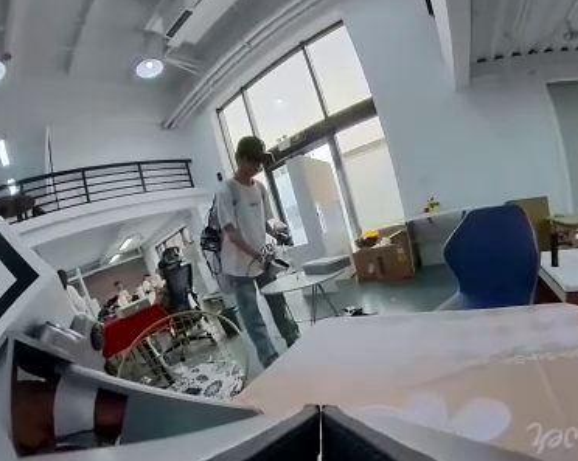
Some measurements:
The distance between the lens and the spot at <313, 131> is 4.44 m.
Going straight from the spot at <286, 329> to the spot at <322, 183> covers 2.37 m.
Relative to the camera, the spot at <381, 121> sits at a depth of 3.46 m.
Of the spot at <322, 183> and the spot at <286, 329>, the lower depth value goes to the spot at <286, 329>.
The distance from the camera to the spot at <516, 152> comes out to 2.33 m.
